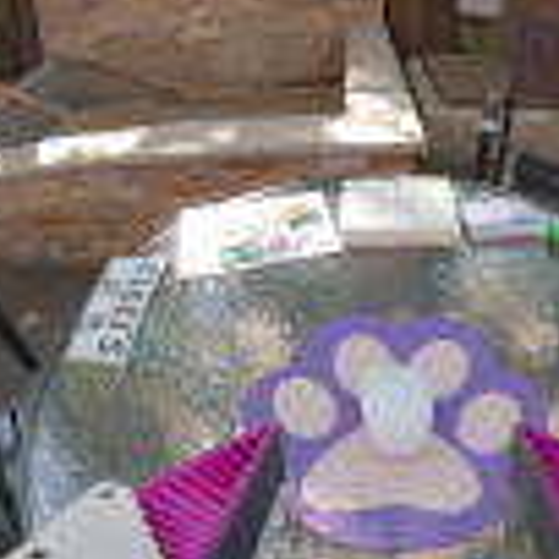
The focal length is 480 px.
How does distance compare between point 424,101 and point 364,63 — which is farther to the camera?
point 424,101

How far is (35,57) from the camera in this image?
10.398 feet

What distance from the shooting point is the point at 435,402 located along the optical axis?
416 mm

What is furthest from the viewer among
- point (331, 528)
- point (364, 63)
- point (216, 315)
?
point (364, 63)

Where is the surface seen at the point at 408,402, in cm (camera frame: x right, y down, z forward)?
(10.1, 10.1, 37.2)

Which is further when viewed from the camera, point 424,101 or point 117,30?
point 117,30

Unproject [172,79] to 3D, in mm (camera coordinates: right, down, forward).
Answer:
(-835, -1404, 3205)

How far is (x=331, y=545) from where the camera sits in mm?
333

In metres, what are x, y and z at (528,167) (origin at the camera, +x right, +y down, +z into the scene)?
(0.747, -0.345, 1.290)

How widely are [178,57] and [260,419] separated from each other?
10.591 ft

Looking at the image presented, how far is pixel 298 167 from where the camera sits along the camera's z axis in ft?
4.88

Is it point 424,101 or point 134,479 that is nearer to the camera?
point 134,479

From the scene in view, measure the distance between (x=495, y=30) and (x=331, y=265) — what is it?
3209 mm

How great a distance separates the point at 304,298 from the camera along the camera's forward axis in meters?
0.54

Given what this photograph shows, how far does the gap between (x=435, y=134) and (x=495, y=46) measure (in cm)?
143.4

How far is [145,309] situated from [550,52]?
1.36 metres

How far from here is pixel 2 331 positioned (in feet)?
2.67

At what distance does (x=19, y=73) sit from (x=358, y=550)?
417.3 centimetres

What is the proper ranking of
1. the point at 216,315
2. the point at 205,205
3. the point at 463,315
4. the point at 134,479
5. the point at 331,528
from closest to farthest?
the point at 331,528 → the point at 134,479 → the point at 463,315 → the point at 216,315 → the point at 205,205

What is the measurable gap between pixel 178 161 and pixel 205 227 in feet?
3.07

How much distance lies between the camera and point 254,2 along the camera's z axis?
2.80m

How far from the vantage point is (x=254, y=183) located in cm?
155.8

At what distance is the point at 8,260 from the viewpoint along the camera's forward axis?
1967 millimetres
